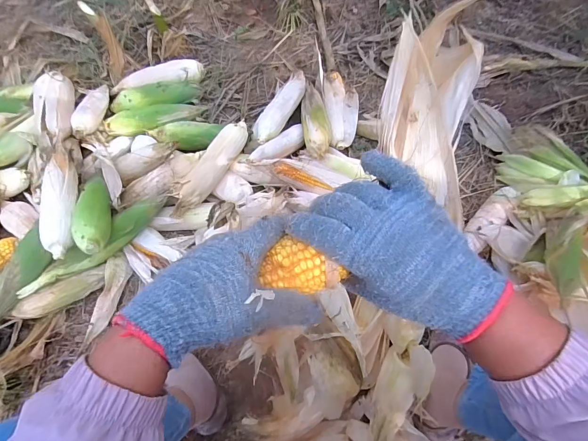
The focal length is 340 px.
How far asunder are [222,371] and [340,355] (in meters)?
0.28

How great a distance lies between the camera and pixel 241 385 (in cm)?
70.0

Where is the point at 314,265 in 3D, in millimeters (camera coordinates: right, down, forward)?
(18, 39, 293)

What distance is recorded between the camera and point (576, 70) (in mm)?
1046

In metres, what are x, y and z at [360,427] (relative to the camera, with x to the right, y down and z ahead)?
(0.119, 0.368, 0.608)

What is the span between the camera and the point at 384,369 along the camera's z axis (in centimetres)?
65.1

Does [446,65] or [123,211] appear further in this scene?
[123,211]

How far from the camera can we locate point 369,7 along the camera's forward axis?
1.19 metres

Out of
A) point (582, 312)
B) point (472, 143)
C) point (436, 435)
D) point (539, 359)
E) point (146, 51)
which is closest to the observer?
point (539, 359)

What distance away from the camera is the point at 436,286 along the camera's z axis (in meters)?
0.26

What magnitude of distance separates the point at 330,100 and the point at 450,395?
0.72 metres

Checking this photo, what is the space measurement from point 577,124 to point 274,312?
1085 millimetres

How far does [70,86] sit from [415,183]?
40.78 inches

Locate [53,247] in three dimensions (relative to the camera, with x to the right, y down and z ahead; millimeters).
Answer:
(-478, 54, 680)

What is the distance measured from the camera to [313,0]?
1147 millimetres

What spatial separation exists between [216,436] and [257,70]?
0.94m

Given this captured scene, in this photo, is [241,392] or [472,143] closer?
[241,392]

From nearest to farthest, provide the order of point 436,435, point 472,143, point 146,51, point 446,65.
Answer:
point 446,65, point 436,435, point 472,143, point 146,51

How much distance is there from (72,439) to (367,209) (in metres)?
0.24

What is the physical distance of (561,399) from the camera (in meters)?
0.23

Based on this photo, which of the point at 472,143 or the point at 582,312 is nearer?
the point at 582,312

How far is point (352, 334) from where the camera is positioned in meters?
0.58

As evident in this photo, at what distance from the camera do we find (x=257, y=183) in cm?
84.9
